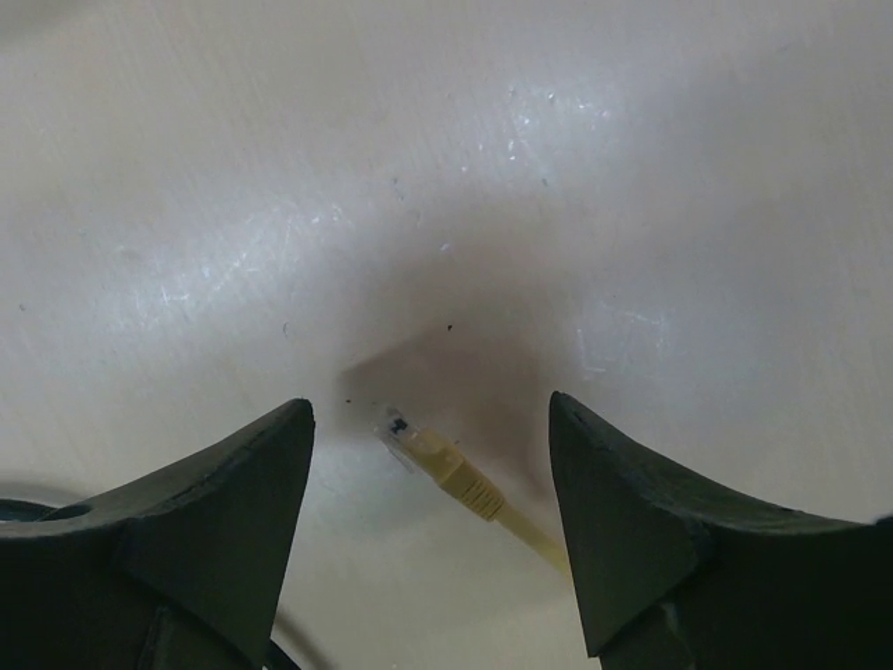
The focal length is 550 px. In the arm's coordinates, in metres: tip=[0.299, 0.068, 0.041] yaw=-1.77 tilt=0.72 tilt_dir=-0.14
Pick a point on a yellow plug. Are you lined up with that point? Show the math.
Yellow plug: pixel (423, 447)
Going straight down, the gripper lands at: (435, 393)
Offset right in the picture ≈ -0.005 m
Offset up in the picture ≈ -0.017 m
Picture right, in the arm's axes = (cos(yaw), sin(yaw)) = (cos(-1.77), sin(-1.77)) = (-0.198, -0.980)
Picture up, in the arm's axes = (-sin(yaw), cos(yaw)) = (0.980, -0.198)
Move = offset right · picture right + offset up · picture up = -0.005 · (-0.198, -0.980) + (-0.017) · (0.980, -0.198) = (-0.016, 0.008) m
New position = tip + move = (0.299, 0.068) + (-0.016, 0.008) = (0.283, 0.076) m
Length of the move = √((-0.016)² + 0.008²) = 0.018 m
Lined up (within 0.02 m)? 0.018 < 0.02, so yes
